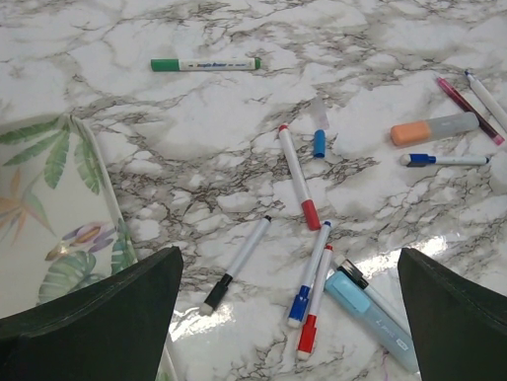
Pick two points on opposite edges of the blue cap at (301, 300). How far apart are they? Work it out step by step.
Actual size: about 3.2 cm
Opposite edges: (295, 319), (306, 286)
Size in pixels = sqrt((306 - 295)^2 + (319 - 286)^2) = 35 px
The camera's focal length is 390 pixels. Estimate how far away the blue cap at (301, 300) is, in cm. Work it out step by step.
Distance from the camera = focal length * actual size / size in pixels = 390 * 3.2 / 35 = 35.7 cm
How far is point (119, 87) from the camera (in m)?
0.42
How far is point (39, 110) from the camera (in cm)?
39.9
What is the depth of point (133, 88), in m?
0.42
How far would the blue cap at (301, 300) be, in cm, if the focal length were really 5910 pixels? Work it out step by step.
Distance from the camera = focal length * actual size / size in pixels = 5910 * 3.2 / 35 = 540.3 cm
